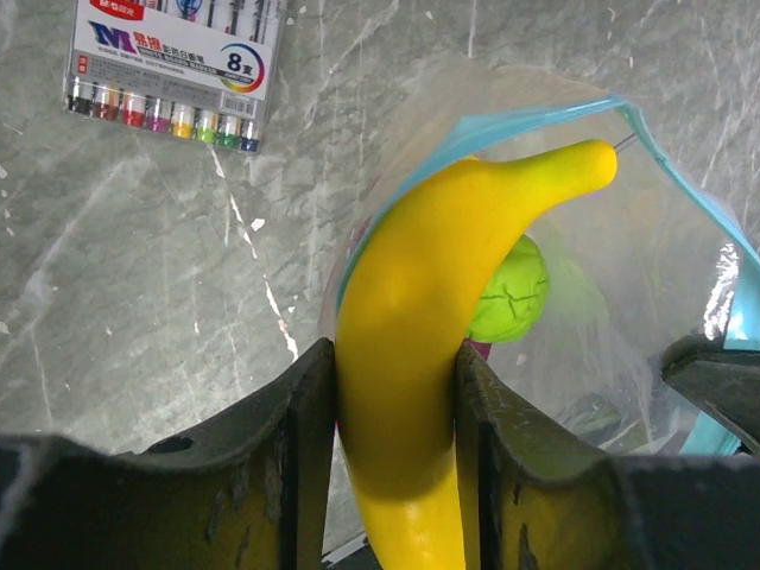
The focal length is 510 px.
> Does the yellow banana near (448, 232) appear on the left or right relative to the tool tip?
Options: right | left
right
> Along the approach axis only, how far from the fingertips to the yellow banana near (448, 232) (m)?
0.007 m
